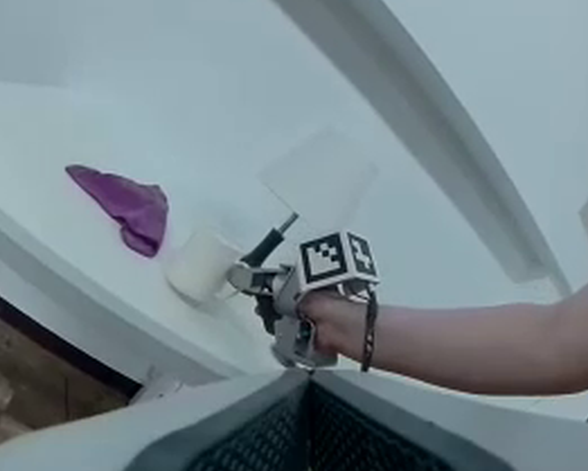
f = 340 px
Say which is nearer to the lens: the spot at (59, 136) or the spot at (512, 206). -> the spot at (59, 136)
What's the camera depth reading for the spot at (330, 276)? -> approximately 38.0cm
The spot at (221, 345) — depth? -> approximately 46.4cm
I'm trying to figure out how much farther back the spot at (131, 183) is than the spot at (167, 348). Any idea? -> approximately 15.6cm
